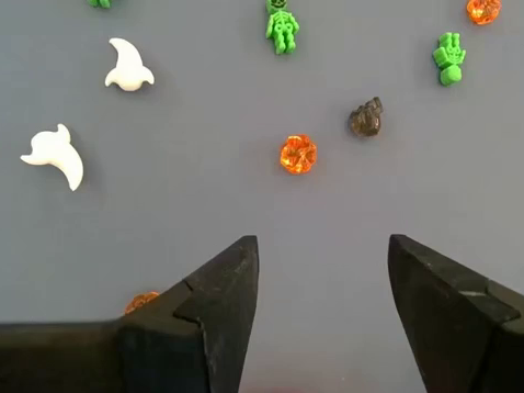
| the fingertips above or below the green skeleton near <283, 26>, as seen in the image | below |
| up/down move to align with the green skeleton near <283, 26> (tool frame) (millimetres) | up: 77 |
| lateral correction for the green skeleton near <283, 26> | left |
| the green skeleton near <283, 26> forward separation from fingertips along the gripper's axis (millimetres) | 139 |
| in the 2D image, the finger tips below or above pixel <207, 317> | above |
